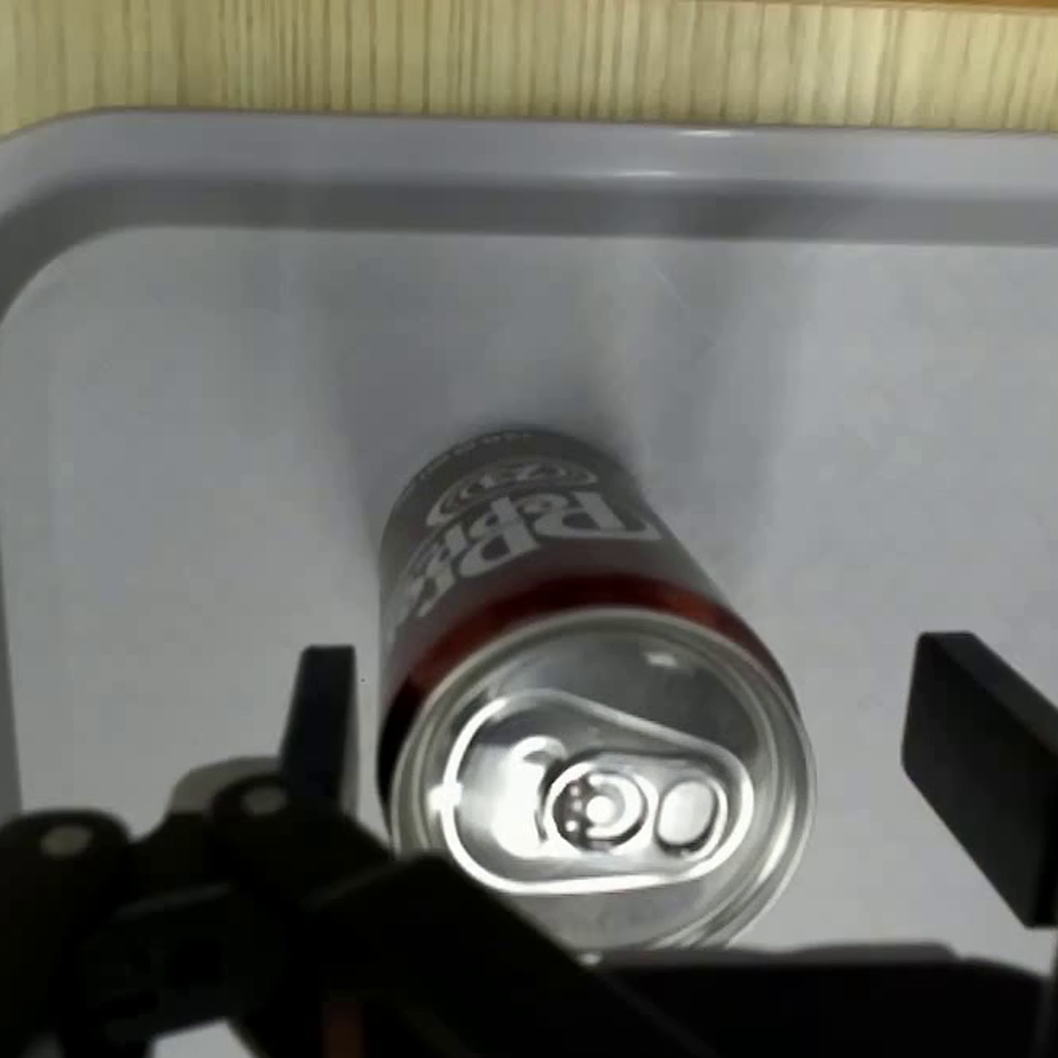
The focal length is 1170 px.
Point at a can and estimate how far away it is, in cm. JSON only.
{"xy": [596, 765], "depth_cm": 14.7}
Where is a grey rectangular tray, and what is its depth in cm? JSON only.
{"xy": [996, 379], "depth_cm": 23.7}
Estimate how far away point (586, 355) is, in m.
0.234
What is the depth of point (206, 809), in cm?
11.6
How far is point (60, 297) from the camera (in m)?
0.230
